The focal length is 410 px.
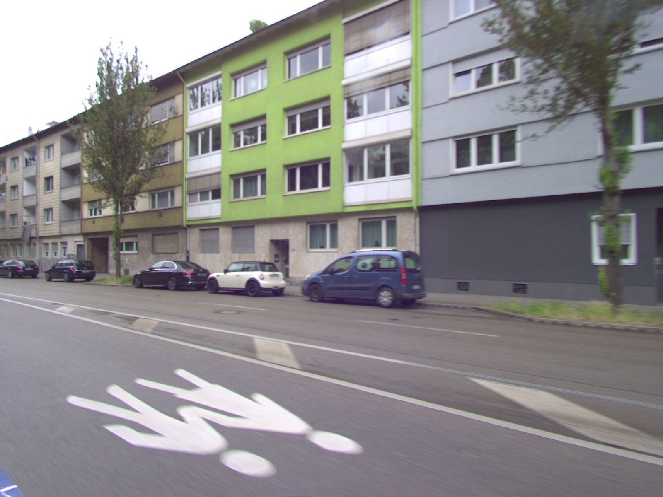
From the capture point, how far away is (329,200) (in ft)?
63.4

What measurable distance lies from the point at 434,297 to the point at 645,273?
20.5ft

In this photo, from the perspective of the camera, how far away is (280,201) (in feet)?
68.9

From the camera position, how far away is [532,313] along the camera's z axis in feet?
36.4

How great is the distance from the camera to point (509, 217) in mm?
15352

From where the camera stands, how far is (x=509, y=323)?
32.9 feet

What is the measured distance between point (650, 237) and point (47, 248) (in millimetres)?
44293

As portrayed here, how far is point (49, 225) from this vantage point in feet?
121

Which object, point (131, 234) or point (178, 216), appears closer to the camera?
point (178, 216)

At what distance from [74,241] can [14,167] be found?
53.3 feet

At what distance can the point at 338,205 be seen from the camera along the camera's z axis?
19.0 m

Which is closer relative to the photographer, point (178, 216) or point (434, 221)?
point (434, 221)

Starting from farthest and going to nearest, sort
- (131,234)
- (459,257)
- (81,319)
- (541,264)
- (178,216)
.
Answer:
1. (131,234)
2. (178,216)
3. (459,257)
4. (541,264)
5. (81,319)

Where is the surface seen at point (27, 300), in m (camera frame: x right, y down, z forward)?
(-11.08, 1.82, 14.33)

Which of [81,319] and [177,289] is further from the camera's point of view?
[177,289]

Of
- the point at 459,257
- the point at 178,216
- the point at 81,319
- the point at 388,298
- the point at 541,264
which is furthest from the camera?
the point at 178,216

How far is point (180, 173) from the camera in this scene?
1021 inches

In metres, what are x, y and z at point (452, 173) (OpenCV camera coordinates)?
(4.67, -2.84, 16.39)

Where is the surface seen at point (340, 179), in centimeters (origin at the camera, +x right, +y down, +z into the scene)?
(41, -305, 1901)

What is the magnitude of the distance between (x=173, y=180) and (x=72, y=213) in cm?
1692

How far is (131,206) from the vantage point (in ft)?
78.8

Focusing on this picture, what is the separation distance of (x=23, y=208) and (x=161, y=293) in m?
31.9

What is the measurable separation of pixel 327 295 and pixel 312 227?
23.9 ft
